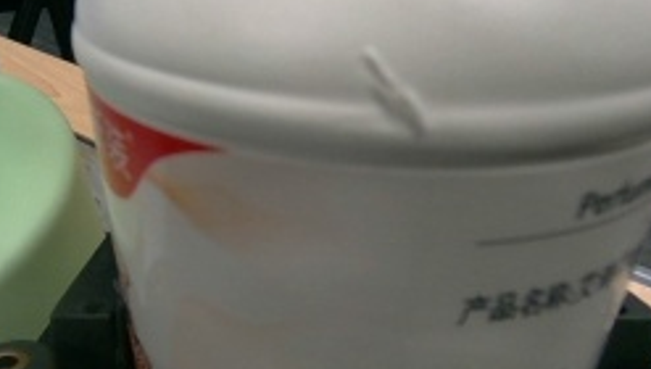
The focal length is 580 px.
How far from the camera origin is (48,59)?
47.8cm

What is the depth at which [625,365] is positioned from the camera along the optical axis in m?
0.08

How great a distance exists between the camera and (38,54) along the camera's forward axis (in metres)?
0.48

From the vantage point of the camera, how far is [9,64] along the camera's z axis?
1.531ft

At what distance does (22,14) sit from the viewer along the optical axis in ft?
4.53
